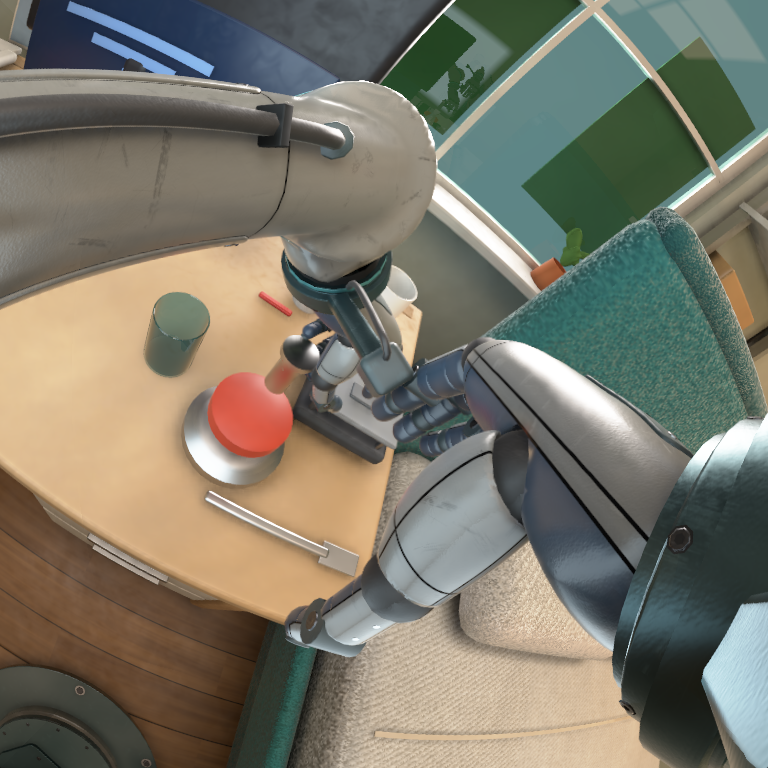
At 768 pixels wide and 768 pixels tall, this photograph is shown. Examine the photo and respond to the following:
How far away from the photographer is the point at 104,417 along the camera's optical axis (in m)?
0.353

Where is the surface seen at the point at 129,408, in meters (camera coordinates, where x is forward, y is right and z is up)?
(0.377, -0.281, -0.027)

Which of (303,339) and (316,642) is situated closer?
(316,642)

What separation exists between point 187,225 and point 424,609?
0.113 meters

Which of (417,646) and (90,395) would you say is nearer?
(90,395)

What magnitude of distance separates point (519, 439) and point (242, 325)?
512 millimetres

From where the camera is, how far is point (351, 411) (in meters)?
0.489

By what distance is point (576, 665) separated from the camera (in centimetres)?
91.0

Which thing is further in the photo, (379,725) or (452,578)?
(379,725)

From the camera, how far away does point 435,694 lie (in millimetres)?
637

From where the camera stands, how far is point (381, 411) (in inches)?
7.73

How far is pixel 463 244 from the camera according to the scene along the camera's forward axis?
1243mm

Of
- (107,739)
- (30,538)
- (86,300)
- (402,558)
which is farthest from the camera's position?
(30,538)

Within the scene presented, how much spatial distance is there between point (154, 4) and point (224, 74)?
0.505 ft

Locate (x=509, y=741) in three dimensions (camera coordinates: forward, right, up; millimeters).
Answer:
(651, 303, -863)

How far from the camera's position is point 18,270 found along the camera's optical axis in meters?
0.049

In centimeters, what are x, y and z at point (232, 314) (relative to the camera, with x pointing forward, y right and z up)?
(52.8, -21.4, 9.8)

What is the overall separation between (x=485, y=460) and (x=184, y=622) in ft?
3.725

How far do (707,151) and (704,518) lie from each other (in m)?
1.478

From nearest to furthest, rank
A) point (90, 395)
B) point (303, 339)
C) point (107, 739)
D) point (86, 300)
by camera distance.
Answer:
point (303, 339)
point (90, 395)
point (86, 300)
point (107, 739)

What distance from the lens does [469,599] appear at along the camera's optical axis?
72.3 cm

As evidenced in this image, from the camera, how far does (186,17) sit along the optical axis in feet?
0.924

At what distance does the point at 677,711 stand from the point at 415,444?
93.1 centimetres
